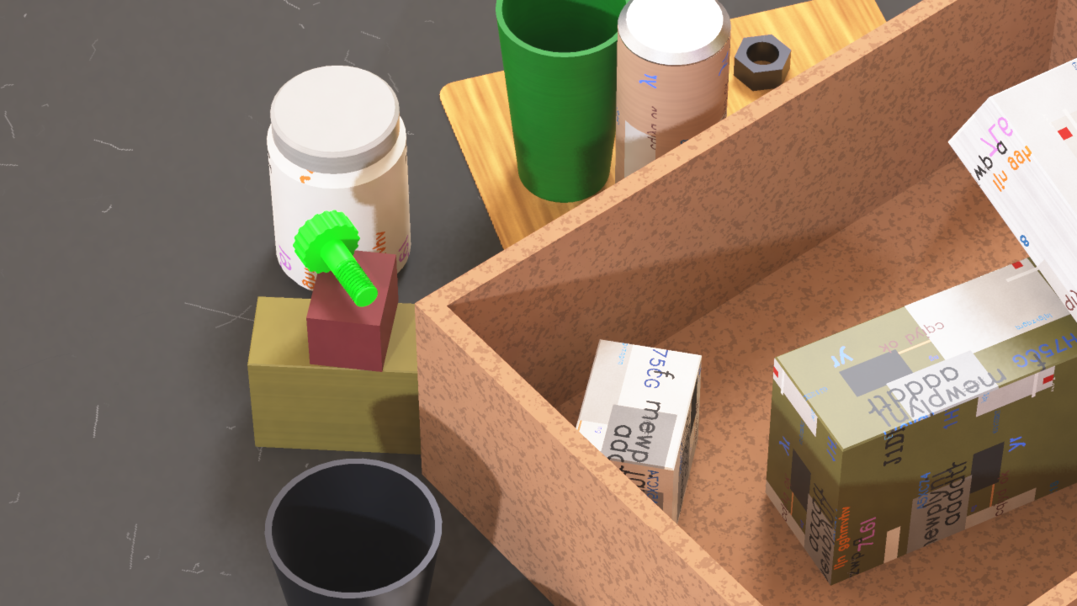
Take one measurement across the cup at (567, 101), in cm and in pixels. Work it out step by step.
Physical size ≈ 5.2 cm
Opposite edges: (508, 101), (616, 101)
Apparent size = 616 − 508 = 108 px
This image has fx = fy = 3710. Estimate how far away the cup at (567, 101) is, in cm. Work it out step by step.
Depth = focal length × physical size / apparent size = 3710 × 5.2 / 108 = 178.6 cm
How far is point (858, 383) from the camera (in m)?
1.63
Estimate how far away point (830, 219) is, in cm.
181.0
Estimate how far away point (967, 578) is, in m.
1.68
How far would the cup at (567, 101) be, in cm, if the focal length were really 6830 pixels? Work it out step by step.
Depth = focal length × physical size / apparent size = 6830 × 5.2 / 108 = 328.9 cm
